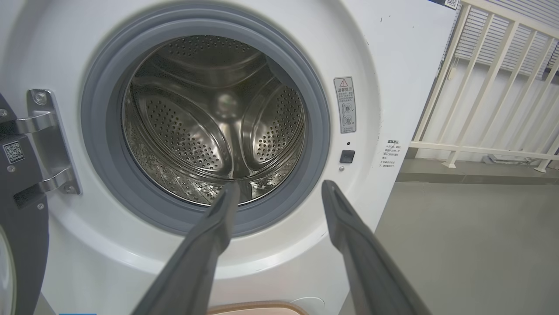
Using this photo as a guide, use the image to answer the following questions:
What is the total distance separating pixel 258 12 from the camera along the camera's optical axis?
23.4cm

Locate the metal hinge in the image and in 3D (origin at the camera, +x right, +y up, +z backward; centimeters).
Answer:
(48, 145), at (-28.7, 2.9, -24.6)

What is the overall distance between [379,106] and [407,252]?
32.34 inches

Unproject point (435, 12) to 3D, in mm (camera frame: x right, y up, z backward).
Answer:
(178, 179, -232)

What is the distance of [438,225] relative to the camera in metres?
1.096

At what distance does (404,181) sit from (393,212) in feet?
1.343

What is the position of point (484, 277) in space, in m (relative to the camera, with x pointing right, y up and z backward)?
(0.823, -0.440, -0.816)

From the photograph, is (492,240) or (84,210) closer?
(84,210)

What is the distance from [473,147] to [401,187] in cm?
63.3

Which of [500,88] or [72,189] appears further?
[500,88]

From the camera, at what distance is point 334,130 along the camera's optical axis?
1.049ft

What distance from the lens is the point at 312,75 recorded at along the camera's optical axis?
27.4cm

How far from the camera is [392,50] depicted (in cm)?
25.5

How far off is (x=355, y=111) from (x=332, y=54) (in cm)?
8.7

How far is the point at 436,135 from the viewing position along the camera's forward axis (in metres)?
1.412

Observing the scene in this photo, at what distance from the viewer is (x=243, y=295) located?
0.440 meters

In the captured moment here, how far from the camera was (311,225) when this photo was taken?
0.393 metres
